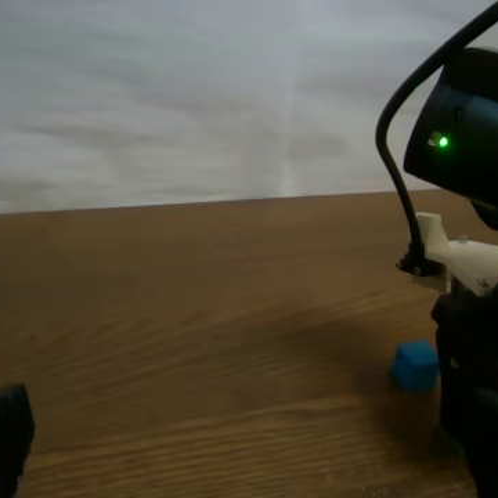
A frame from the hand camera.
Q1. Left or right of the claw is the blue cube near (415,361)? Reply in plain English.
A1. Relative to the end effector, the blue cube near (415,361) falls on the right.

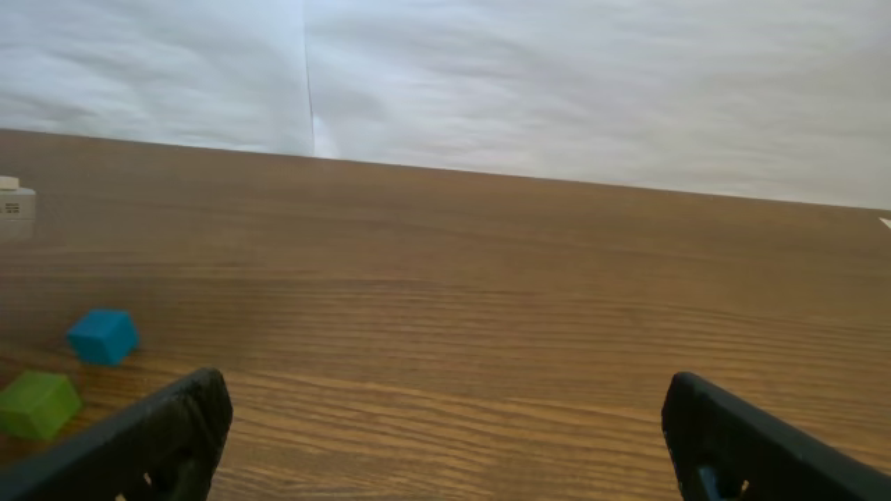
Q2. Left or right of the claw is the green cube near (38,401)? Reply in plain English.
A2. Relative to the end effector, the green cube near (38,401) falls on the left.

